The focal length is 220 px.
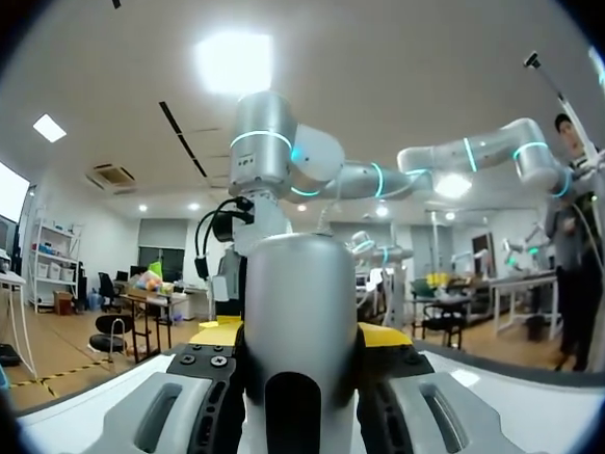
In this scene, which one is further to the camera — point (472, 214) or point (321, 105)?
point (472, 214)

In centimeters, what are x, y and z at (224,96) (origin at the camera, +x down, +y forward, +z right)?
(-130.0, 180.4, -77.7)

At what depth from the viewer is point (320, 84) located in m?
1.76

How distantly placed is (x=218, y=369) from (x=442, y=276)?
466.1 cm

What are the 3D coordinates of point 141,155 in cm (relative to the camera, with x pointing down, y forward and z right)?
(-106.0, 246.6, -234.4)

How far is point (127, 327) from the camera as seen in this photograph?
1022 millimetres

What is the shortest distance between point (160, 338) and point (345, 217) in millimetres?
4534

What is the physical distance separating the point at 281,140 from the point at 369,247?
3.990ft

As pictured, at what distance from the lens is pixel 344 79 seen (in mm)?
1687

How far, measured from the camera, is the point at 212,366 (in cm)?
6.2

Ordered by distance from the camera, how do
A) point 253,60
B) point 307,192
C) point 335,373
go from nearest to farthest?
point 335,373
point 307,192
point 253,60

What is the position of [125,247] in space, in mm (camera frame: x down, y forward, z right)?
(493, 4187, -4441)

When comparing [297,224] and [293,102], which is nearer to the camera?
[293,102]

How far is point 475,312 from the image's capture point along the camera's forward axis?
289.5 centimetres

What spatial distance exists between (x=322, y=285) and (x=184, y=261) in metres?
5.35

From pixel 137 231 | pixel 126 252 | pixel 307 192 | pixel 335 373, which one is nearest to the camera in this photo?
pixel 335 373

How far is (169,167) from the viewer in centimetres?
291.1

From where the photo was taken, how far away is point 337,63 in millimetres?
1511

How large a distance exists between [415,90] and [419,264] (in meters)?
4.53

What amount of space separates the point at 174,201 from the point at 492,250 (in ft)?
23.76

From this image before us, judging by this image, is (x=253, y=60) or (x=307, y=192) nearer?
(x=307, y=192)

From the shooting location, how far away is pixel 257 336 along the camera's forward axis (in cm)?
7.7

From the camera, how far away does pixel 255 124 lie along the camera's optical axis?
11.67 inches
